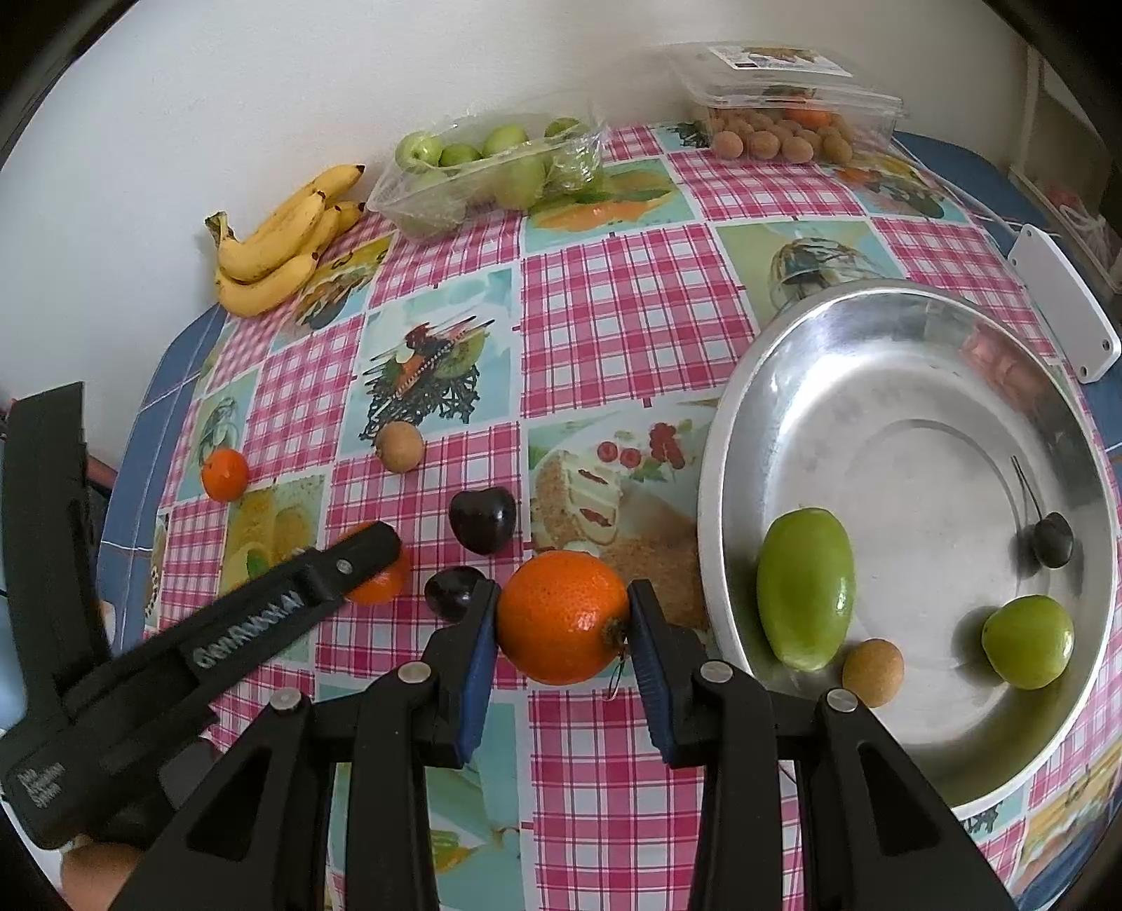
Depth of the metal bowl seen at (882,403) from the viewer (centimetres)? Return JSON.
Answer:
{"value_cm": 15.4}
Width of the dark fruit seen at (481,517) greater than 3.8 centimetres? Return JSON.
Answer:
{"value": false}
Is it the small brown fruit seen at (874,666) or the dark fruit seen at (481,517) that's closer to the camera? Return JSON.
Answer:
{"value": "small brown fruit"}
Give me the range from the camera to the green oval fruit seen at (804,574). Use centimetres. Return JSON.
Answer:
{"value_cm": 12.0}
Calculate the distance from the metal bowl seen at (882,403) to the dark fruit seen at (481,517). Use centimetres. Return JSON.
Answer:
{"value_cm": 18.6}
